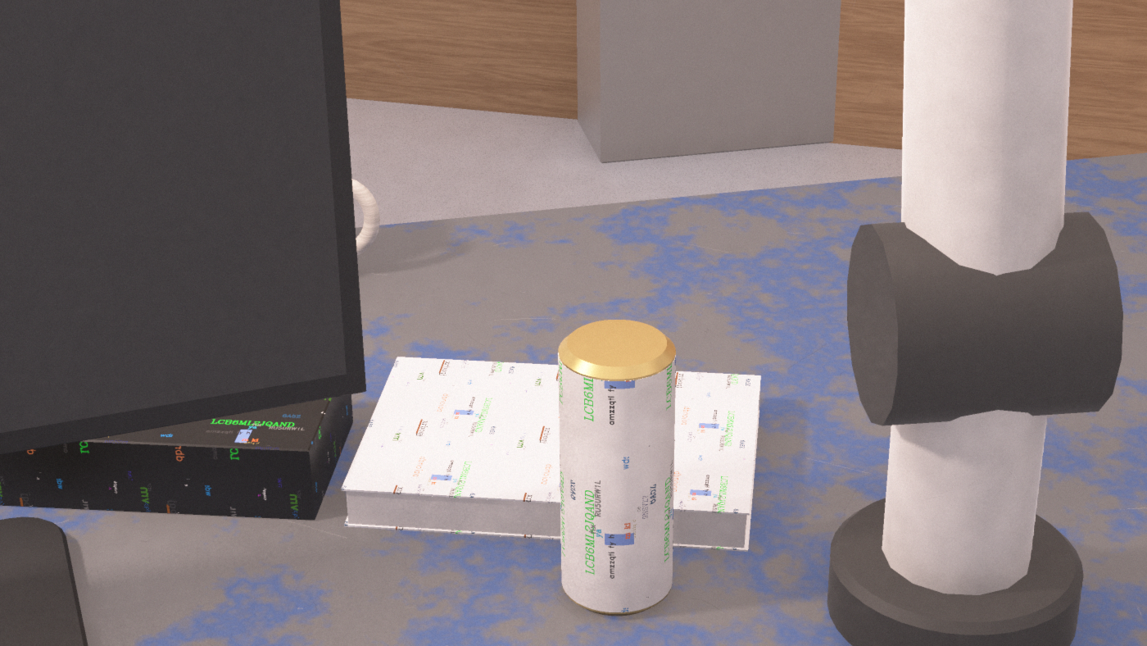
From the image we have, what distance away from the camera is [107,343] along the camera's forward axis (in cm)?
86.3

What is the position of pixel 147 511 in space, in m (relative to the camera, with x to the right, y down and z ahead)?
(-0.218, 0.096, 1.003)

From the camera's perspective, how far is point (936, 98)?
2.615 feet

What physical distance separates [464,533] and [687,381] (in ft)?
0.542

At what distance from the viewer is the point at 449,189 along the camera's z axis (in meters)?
3.447

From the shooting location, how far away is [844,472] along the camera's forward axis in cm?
103.2

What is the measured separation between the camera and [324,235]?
874 mm

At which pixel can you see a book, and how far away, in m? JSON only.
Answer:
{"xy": [506, 453], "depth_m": 1.009}

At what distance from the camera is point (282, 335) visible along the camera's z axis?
2.917ft

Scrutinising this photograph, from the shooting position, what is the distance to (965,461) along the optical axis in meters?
0.843

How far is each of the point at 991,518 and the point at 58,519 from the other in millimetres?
469

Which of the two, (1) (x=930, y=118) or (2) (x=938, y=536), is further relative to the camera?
(2) (x=938, y=536)

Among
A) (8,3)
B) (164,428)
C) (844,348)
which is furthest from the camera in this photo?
(844,348)

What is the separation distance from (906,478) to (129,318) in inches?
13.77

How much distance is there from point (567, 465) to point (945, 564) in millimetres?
175

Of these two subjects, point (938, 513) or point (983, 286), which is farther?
point (938, 513)

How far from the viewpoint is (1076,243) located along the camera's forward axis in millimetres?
818

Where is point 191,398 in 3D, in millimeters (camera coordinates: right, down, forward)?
(-173, 34, 888)
